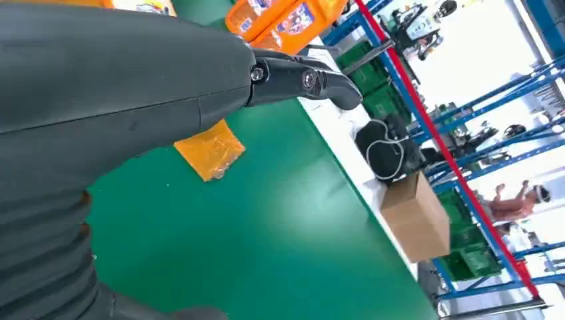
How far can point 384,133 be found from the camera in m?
0.997

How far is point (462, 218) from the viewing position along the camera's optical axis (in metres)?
2.508

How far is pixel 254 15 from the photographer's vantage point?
663mm

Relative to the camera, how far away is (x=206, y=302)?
1.189ft

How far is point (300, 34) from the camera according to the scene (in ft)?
2.169

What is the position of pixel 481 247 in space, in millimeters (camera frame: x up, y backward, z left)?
(-758, -2506, -1724)

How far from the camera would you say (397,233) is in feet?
2.974

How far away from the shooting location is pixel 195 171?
443 mm

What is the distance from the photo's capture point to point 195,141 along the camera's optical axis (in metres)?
0.459

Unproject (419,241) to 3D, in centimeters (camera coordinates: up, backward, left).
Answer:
(-24.9, -89.0, -41.5)

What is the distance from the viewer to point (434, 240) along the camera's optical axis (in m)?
0.876
